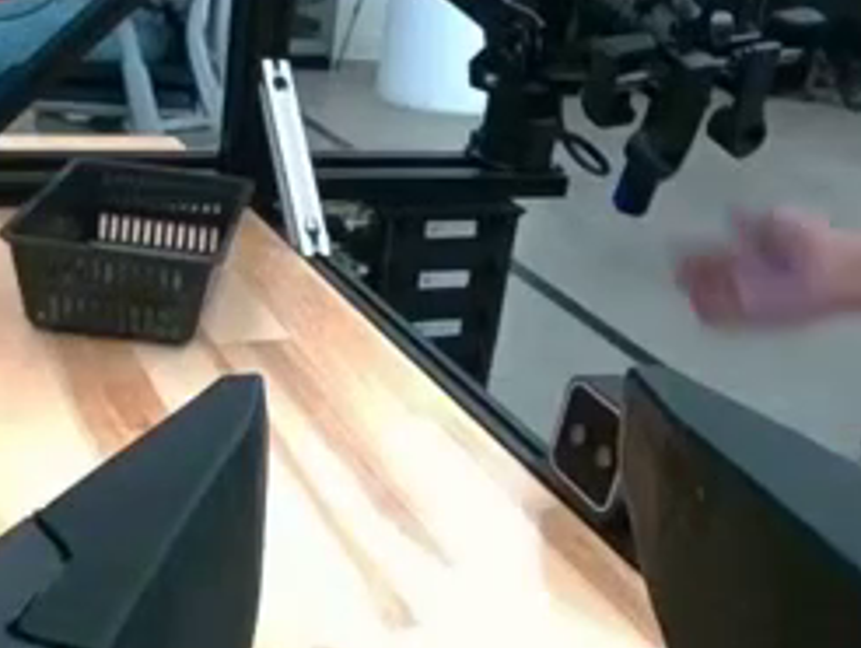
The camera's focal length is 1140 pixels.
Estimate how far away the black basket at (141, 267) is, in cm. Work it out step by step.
Real span ≈ 11.1 cm
Opposite edges: (4, 238), (223, 262)
Span in the image = √((223 - 4)² + (262 - 238)²) = 220 px
Depth = focal length × real span / span in the image = 1140 × 11.1 / 220 = 57.5 cm
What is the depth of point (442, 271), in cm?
91.8
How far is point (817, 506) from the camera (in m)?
0.075
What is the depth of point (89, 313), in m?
0.583
